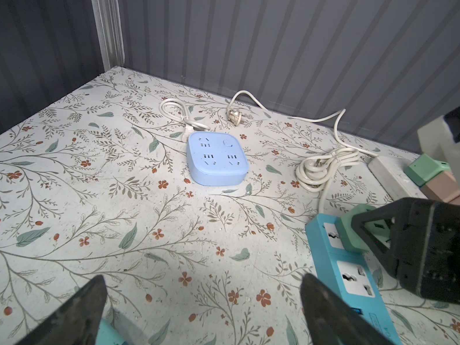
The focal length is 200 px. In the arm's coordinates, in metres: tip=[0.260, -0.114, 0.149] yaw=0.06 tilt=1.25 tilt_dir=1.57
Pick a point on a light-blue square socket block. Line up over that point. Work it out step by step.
Light-blue square socket block: pixel (216, 160)
Going straight down, the gripper lands at: (178, 335)
Offset right in the image ≈ 0.043 m
Offset up in the image ≈ 0.206 m
Image right, in the arm's axes = (cos(yaw), sin(yaw)) = (cos(0.06), sin(0.06)) = (0.998, 0.060)
Image up, in the arm's axes = (-sin(yaw), cos(yaw)) = (-0.060, 0.998)
Move = offset right · image right + offset up · image up = 0.043 · (0.998, 0.060) + 0.206 · (-0.060, 0.998) = (0.031, 0.208) m
Target = tip + move = (0.260, -0.114) + (0.031, 0.208) = (0.291, 0.094) m
Length of the move = √(0.031² + 0.208²) = 0.210 m
Lined up before moving (within 0.02 m)? 0.210 ≥ 0.02, so no
